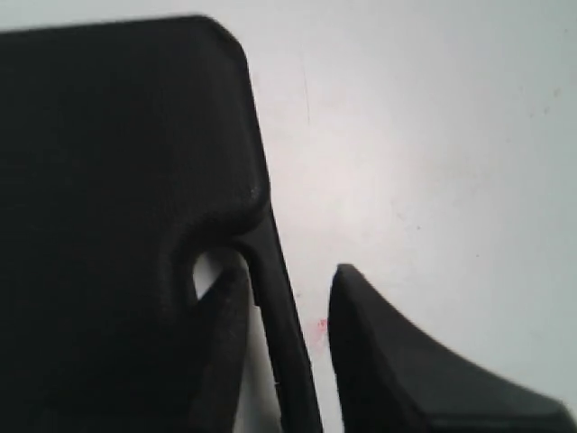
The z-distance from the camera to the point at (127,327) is 5.8 inches.
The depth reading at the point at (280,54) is 9.2 inches.
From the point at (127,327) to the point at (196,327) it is 3.0 inches.
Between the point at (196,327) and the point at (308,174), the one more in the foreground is the point at (196,327).
